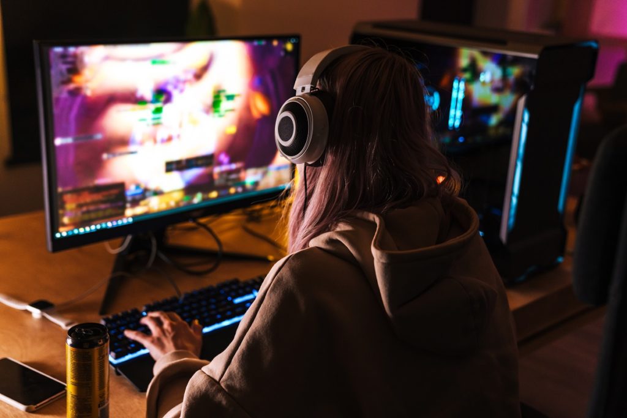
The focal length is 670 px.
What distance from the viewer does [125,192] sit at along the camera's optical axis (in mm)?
1271

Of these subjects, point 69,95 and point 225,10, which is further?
point 225,10

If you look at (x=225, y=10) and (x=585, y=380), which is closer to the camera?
(x=585, y=380)

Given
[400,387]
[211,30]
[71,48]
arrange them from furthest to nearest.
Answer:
[211,30], [71,48], [400,387]

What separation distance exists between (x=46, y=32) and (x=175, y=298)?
1387 mm

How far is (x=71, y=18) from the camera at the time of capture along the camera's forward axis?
2242mm

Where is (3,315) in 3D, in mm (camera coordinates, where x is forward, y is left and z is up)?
(1181, 550, -189)

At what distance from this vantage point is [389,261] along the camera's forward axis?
73 centimetres

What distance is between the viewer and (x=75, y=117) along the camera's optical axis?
1165 millimetres

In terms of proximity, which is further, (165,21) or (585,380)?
(165,21)

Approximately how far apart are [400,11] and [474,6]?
1.69 meters

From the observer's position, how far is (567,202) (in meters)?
2.03

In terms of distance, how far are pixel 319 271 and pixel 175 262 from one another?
2.39 ft

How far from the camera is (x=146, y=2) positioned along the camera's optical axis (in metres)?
2.40

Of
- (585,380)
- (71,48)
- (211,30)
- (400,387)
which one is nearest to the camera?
(400,387)

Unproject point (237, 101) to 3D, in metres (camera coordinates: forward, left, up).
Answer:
(1.43, 0.16, 0.23)

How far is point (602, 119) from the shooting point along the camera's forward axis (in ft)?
12.9

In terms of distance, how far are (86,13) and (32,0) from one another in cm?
18

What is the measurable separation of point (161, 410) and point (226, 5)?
153 cm

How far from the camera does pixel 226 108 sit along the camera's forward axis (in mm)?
1409

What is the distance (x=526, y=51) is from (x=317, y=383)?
859mm

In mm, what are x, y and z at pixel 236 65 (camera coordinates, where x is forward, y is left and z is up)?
(1399, 163, 302)

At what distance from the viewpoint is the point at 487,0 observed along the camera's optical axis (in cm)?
408
